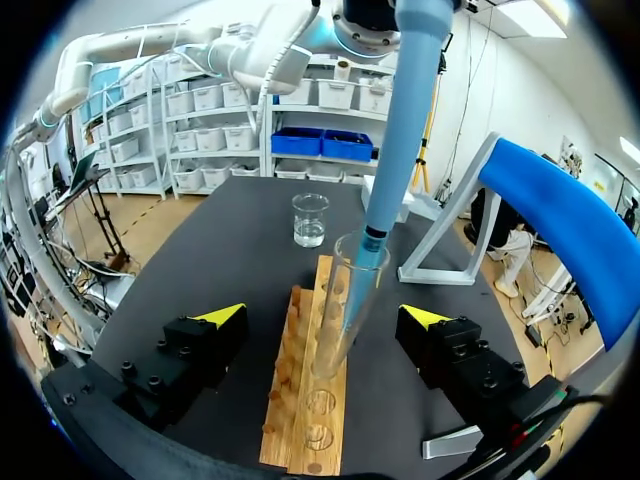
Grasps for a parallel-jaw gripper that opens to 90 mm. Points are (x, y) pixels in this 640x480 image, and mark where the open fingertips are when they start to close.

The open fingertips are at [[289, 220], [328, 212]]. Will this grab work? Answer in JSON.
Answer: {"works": true}

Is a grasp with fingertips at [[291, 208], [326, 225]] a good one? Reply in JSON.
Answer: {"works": true}

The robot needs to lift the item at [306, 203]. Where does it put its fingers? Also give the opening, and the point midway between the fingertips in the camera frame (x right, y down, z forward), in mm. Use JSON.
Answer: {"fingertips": [[286, 215], [332, 217]], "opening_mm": 83, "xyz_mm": [-26, -32, 381]}

